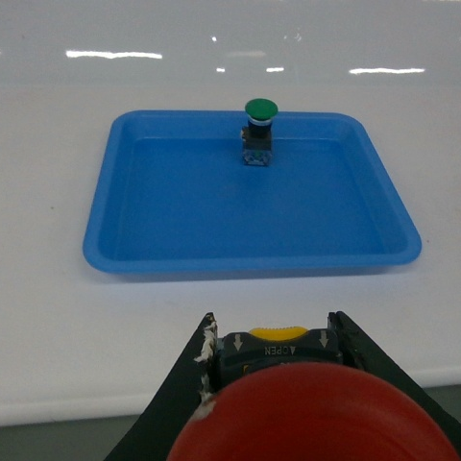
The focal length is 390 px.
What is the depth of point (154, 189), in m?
0.448
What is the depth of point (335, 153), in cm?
51.8
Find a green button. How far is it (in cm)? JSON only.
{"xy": [259, 130], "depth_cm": 45.3}
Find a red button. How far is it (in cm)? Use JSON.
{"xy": [310, 417], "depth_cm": 6.3}
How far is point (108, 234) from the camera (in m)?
0.380
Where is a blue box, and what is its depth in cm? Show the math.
Location: (164, 257)
Opposite edges: (95, 192), (397, 192)
Apparent size = 397 - 95 = 302 px
Physical size ≈ 32.3 cm
Depth = focal length × physical size / apparent size = 390 × 32.3 / 302 = 41.7 cm
